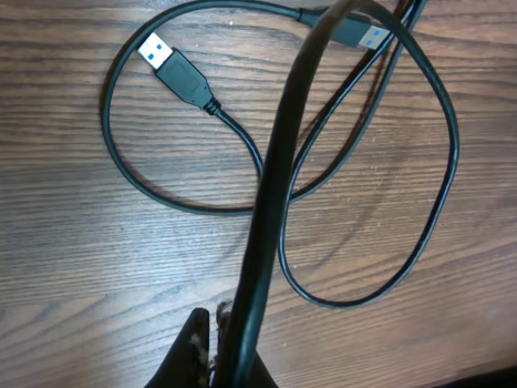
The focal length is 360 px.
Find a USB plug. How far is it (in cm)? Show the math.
Position in the image: (177, 72)
Edges: (145, 40), (215, 111)
Apparent span = √((215 − 145)² + (111 − 40)²) = 100 px
Actual span ≈ 4.7 cm
Depth = focal length × actual span ÷ apparent span = 360 × 4.7 ÷ 100 = 16.9 cm
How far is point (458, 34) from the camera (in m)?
0.206
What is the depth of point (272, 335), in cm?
29.1
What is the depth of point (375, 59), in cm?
19.7
